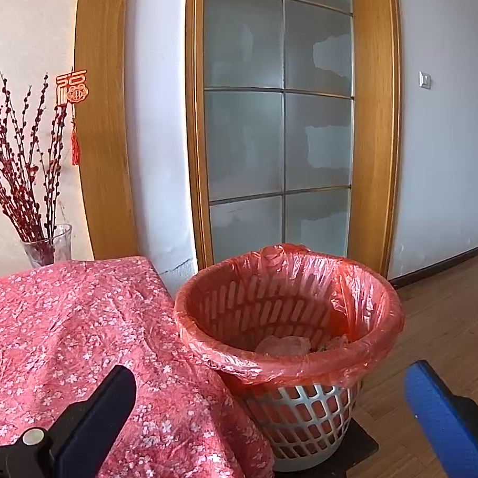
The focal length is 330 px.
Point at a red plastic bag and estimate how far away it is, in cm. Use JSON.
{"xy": [288, 299], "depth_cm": 54.7}
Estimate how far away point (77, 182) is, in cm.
84.7
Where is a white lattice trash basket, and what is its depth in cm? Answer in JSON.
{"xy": [304, 420], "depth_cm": 35.8}
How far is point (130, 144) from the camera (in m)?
0.891
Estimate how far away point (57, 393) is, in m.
0.251
